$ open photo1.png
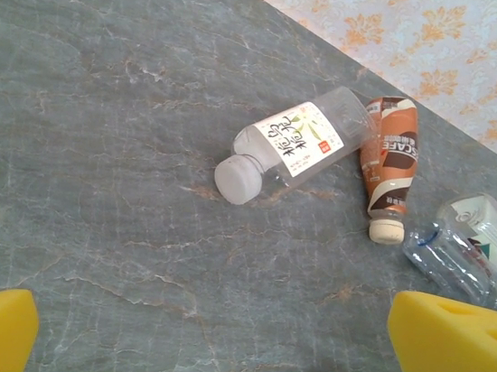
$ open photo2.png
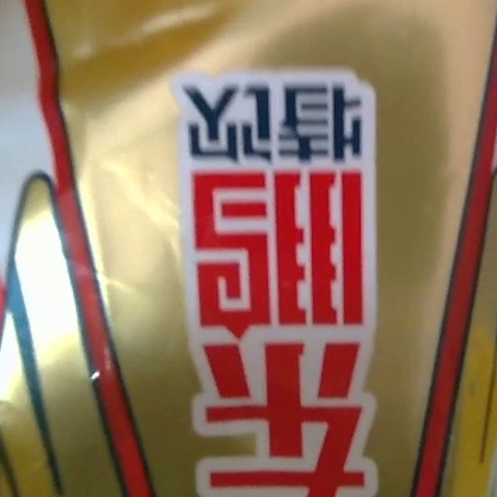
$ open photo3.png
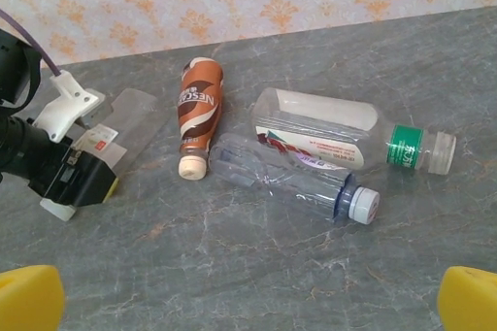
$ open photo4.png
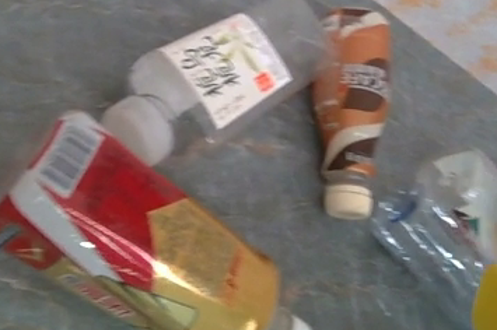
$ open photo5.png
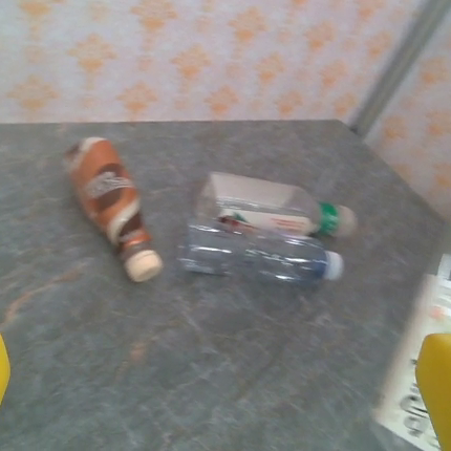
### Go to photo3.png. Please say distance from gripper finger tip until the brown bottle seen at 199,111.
Around 39.1 cm to the brown bottle seen at 199,111.

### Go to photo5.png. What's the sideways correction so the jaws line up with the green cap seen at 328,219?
Close to 14.4 cm right.

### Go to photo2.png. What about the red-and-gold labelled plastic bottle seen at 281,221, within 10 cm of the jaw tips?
yes

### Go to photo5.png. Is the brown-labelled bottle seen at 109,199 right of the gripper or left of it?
Left, no doubt.

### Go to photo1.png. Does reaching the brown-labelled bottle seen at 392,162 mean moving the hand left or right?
Right, that's it.

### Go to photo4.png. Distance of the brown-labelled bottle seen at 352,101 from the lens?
40.9 cm.

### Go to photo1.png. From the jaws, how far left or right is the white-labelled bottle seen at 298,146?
Should be 7.6 cm right.

